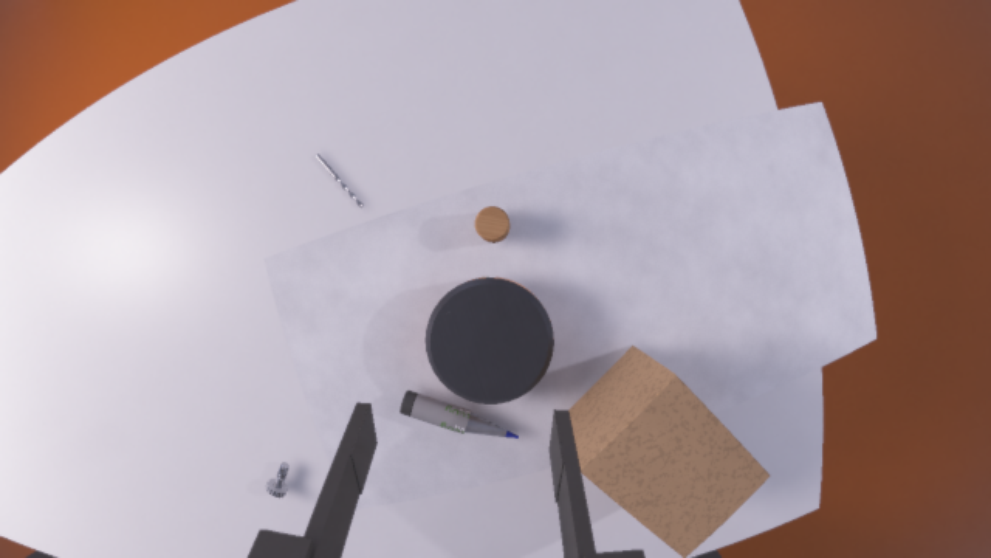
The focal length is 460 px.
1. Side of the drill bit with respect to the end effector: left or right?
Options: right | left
left
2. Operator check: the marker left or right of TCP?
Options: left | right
left
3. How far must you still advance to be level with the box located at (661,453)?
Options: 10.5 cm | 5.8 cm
5.8 cm
